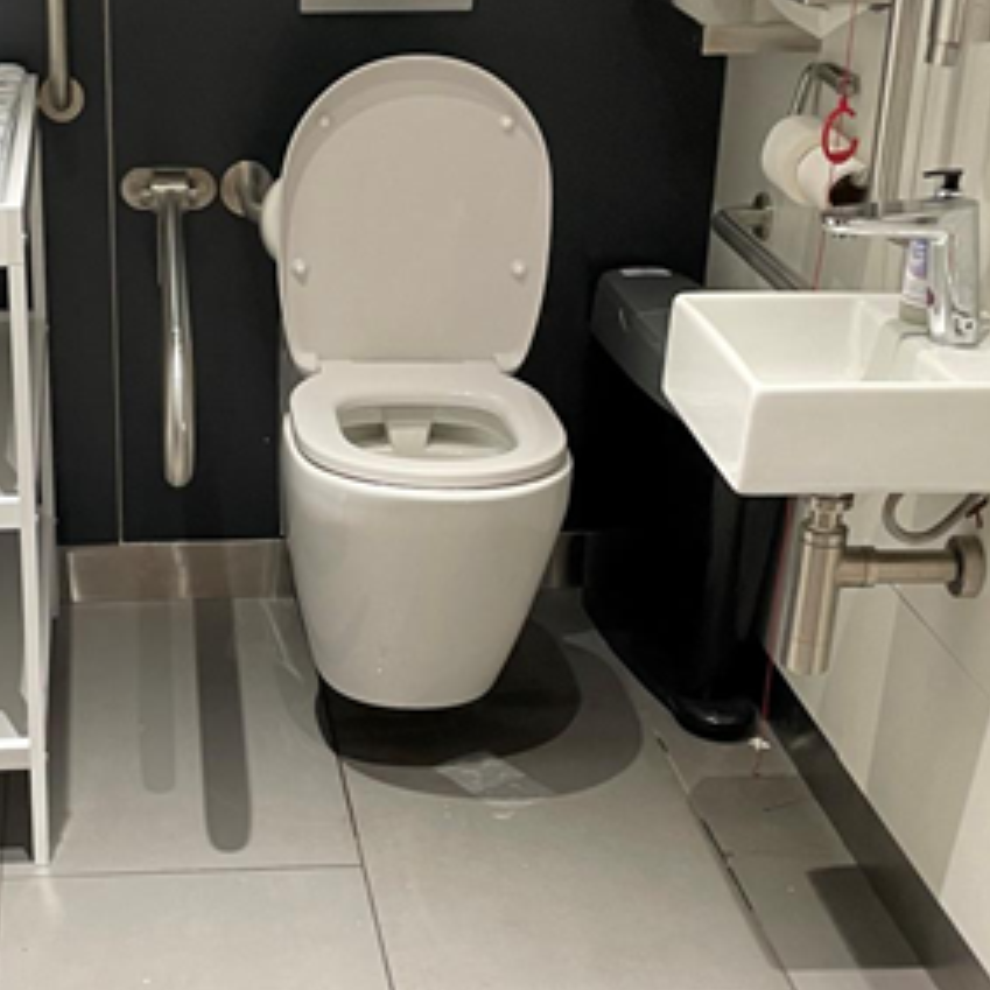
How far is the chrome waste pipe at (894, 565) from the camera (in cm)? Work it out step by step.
Endpoints: (776, 587), (982, 587)
Physical span ≈ 21.9 cm
Apparent span = 982 − 776 = 206 px
Focal length ≈ 2090 px
Distance from the camera = focal length × physical span ÷ apparent span = 2090 × 21.9 ÷ 206 = 222.2 cm
